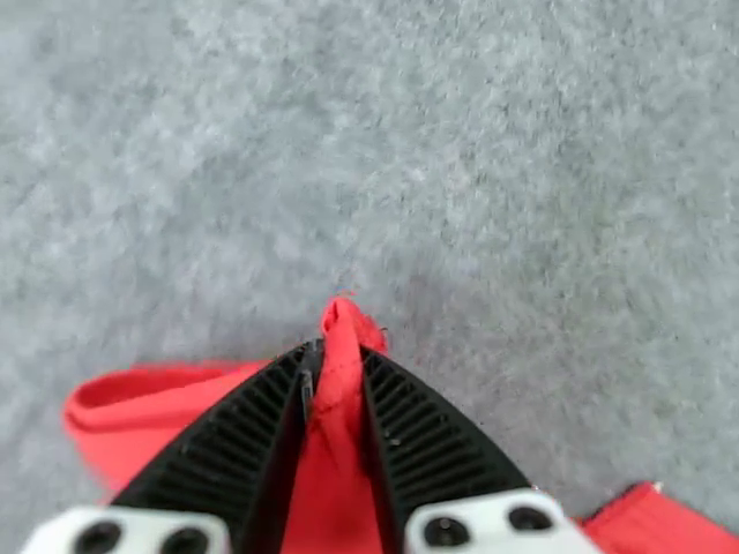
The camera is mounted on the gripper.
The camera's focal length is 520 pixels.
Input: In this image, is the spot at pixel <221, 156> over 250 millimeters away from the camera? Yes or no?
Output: no
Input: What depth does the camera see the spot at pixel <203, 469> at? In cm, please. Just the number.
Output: 8.7
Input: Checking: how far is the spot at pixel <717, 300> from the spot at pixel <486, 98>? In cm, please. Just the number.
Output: 12.9
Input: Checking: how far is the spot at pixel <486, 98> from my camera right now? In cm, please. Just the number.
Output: 19.6
